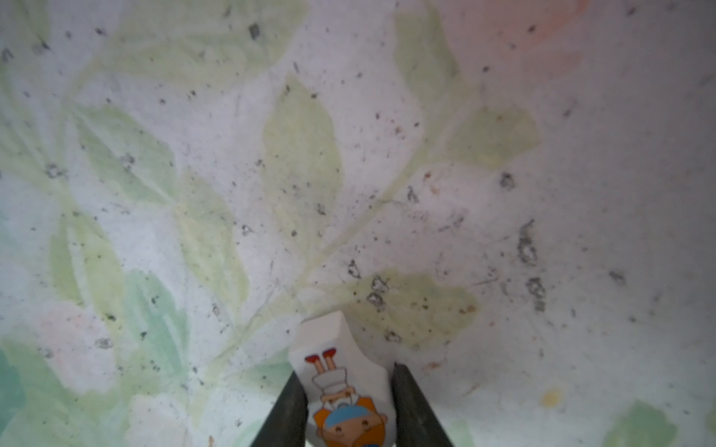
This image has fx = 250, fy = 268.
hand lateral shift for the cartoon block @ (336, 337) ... left by 4 millimeters
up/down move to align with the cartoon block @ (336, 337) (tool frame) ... up by 25 millimeters
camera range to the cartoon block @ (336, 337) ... 79 millimeters
